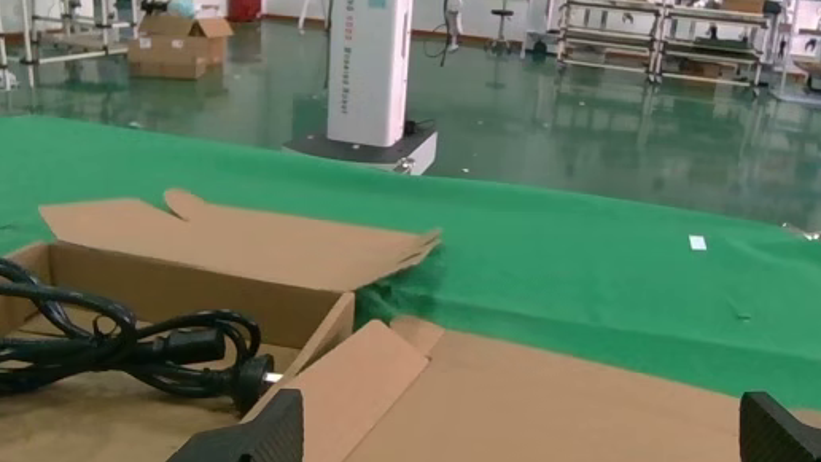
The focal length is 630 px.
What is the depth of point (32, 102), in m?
3.869
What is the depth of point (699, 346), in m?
0.498
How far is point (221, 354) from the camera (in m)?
0.394
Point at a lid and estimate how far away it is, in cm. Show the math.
Pixel: (129, 231)
Edge pixels: (42, 207), (410, 265)
Apparent span = √((410 − 42)² + (265 − 207)²) = 373 px
True span ≈ 31.1 cm
Depth = focal length × true span / apparent span = 630 × 31.1 / 373 = 52.5 cm
